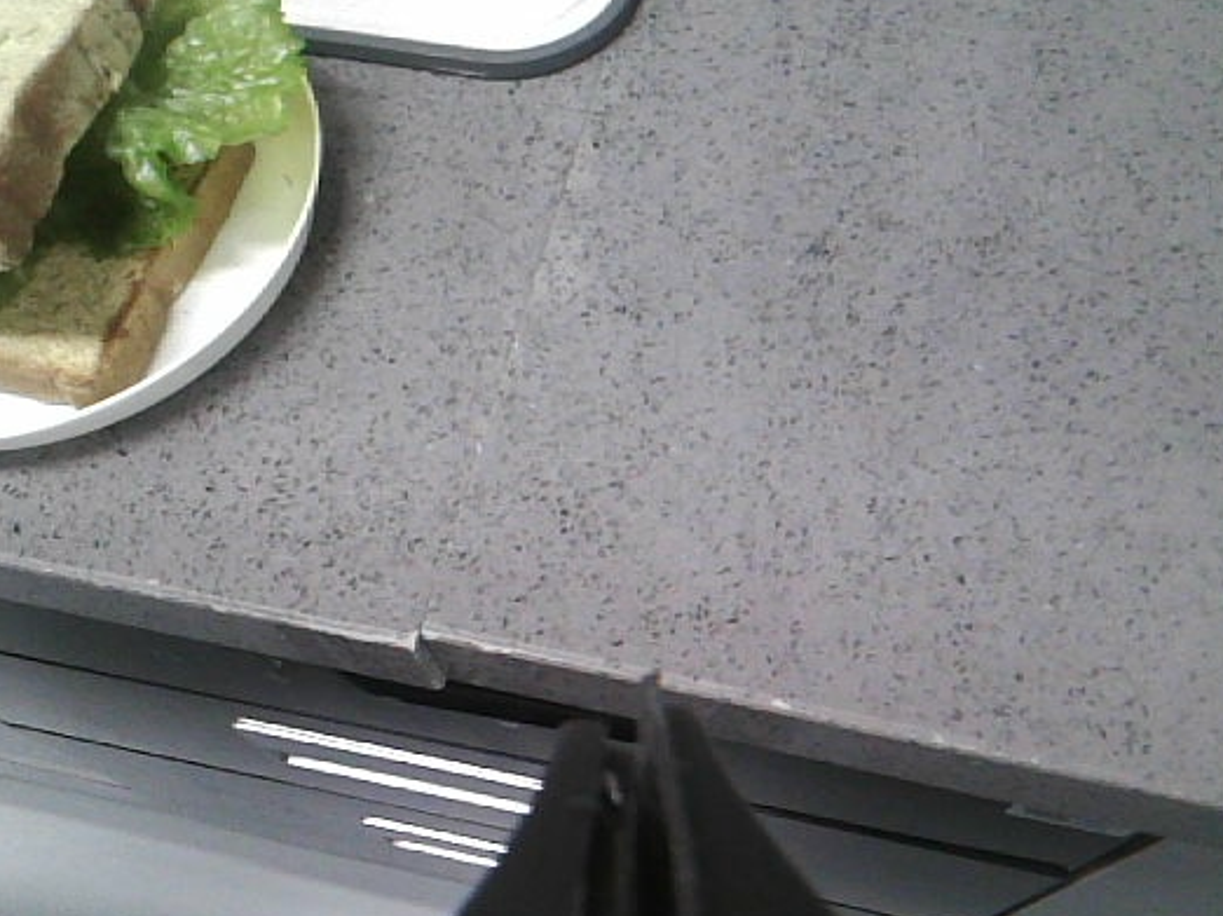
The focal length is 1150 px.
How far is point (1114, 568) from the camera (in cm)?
30.1
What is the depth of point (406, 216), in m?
0.370
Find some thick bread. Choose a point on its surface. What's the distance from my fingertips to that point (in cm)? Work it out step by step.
Where the fingertips would meet: at (640, 807), depth: about 11.7 cm
Thick bread: at (73, 340), depth: about 32.8 cm
Ahead = object depth - fingertip depth = 32.8 - 11.7 = 21.1 cm
Right of the fingertips: about -15.5 cm
Down from the fingertips: about -7.4 cm
Distance = sqrt(ahead^2 + right^2 + down^2) = sqrt(21.1^2 + (-15.5)^2 + (-7.4)^2) = 27.2 cm
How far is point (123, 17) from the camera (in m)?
0.331
